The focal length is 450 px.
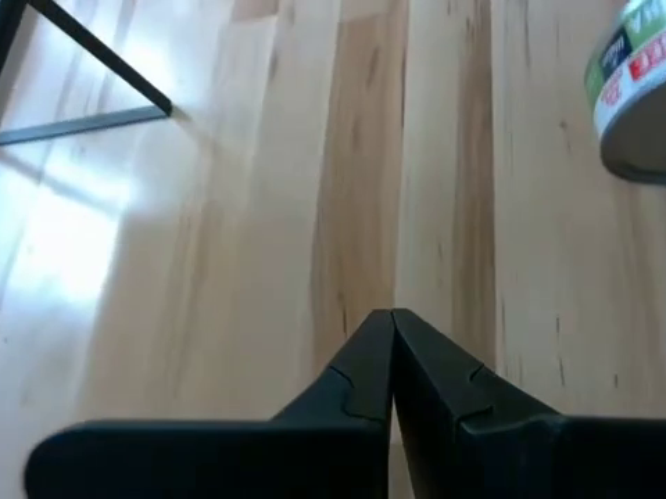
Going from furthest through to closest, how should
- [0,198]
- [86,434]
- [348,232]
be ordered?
[0,198] > [348,232] > [86,434]

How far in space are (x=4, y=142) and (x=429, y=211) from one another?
346 millimetres

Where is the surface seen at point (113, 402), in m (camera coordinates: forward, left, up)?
(0.242, 0.117, -0.081)

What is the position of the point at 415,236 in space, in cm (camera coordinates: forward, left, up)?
(20.8, -3.9, 0.6)

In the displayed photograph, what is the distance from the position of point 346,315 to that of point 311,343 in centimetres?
2.1

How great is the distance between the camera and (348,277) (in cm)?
21.4

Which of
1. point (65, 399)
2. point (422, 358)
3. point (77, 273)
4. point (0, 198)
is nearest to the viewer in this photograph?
point (422, 358)

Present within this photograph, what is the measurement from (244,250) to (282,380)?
0.07 meters

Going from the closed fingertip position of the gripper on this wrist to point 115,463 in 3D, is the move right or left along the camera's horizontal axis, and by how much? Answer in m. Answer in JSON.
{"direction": "left", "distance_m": 0.032}

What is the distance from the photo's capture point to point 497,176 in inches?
7.95

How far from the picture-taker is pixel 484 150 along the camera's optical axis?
0.21 metres

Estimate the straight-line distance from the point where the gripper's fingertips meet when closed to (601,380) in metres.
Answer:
0.10

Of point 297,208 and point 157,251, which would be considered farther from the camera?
point 157,251

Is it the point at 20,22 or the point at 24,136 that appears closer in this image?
the point at 24,136

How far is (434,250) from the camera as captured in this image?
0.20 metres

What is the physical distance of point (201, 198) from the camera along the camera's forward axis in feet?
0.87

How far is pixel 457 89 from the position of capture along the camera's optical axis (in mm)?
225

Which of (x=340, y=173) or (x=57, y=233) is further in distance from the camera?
(x=57, y=233)

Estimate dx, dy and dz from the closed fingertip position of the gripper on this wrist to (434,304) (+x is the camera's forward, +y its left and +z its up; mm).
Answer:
(85, -29, -4)

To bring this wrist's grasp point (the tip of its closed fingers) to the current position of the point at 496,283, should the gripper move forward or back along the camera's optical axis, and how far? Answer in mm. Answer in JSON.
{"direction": "forward", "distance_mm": 78}

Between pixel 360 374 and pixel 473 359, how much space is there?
2.1cm

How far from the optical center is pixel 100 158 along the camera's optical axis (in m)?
0.31

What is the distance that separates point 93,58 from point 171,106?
0.357ft

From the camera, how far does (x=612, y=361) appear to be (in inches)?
6.37

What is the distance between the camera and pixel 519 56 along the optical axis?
218mm

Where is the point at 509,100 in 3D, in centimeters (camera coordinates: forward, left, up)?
(21.2, -8.5, 7.2)

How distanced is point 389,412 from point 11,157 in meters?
0.40
